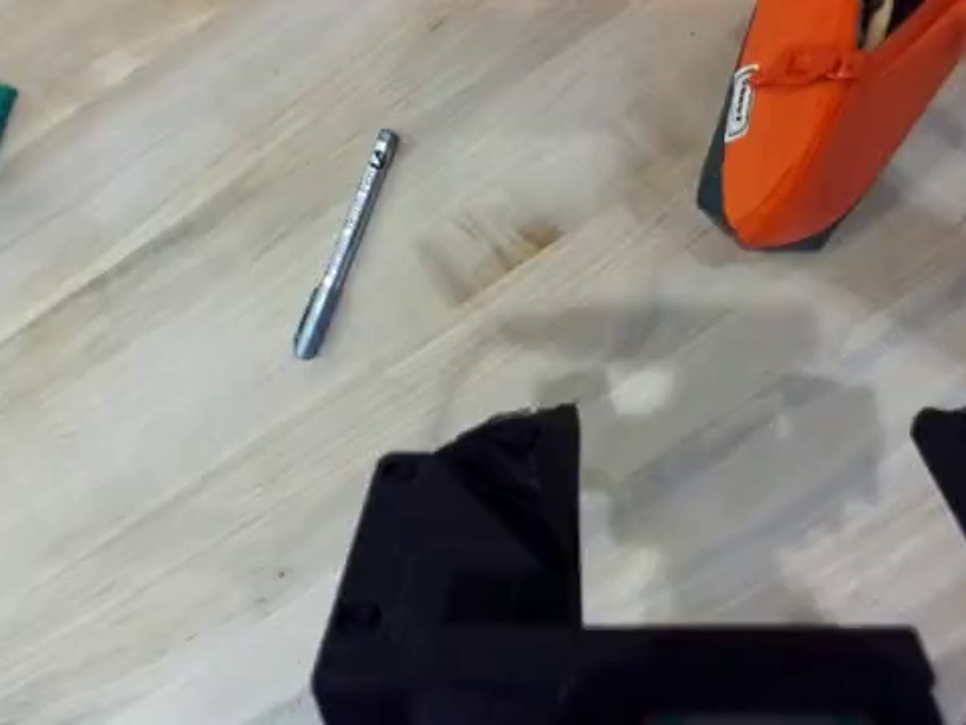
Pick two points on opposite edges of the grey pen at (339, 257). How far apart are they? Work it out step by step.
True size: about 14.4 cm
Edges: (301, 358), (389, 129)
Size in pixels = sqrt((389 - 301)^2 + (358 - 129)^2) = 245 px
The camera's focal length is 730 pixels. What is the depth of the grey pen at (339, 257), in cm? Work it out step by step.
Depth = focal length * true size / size in pixels = 730 * 14.4 / 245 = 42.9 cm
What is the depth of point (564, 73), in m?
0.43
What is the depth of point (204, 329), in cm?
44.0
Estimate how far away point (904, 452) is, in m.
0.42
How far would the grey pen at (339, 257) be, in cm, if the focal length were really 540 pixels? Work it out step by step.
Depth = focal length * true size / size in pixels = 540 * 14.4 / 245 = 31.7 cm
